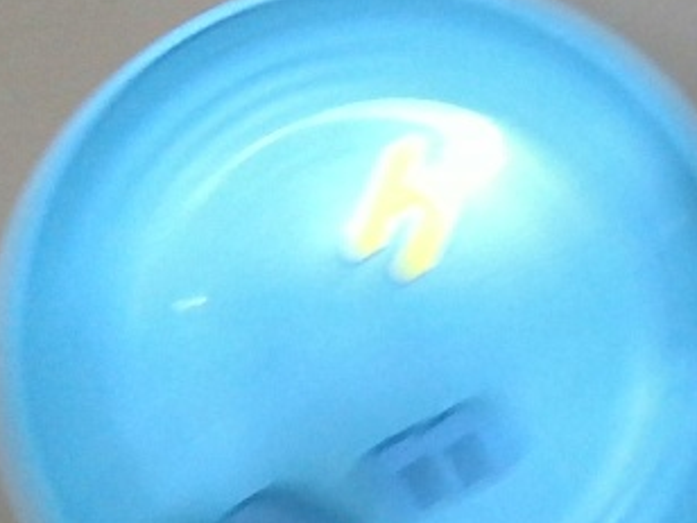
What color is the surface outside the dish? Grayish brown
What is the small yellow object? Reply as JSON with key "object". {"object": "letter H"}
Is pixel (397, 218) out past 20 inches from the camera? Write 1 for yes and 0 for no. 0
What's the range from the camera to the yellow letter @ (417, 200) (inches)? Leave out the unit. 9.6
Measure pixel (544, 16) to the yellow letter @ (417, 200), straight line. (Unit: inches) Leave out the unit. 2.3
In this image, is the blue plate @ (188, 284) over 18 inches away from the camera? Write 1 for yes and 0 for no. 0
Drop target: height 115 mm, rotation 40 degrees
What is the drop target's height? The drop target's height is 115 mm.
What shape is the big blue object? The big blue object is round.
